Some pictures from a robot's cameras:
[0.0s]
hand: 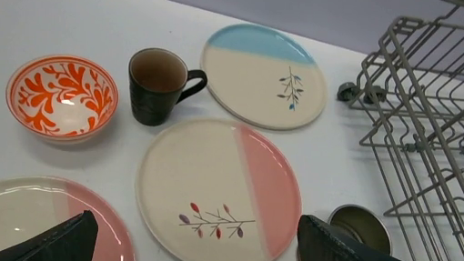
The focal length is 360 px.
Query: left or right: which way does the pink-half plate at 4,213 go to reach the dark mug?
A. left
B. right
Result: B
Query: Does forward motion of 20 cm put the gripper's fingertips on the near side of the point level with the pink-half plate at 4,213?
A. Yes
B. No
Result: B
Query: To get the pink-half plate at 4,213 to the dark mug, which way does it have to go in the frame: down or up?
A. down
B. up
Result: B
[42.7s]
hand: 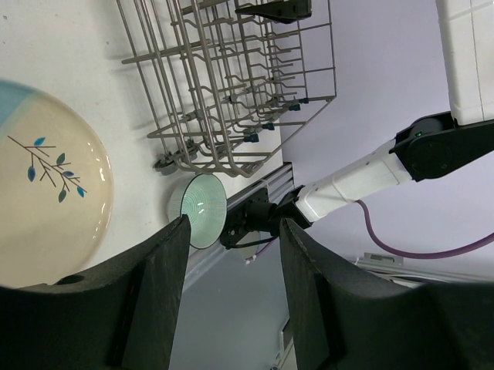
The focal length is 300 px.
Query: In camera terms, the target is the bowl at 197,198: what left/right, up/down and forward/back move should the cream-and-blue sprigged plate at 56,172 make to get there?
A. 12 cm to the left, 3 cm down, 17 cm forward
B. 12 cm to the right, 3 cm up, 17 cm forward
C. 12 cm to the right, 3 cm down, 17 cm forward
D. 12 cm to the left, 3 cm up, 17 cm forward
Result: C
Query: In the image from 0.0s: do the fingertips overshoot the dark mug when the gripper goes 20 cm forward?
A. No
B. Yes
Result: A
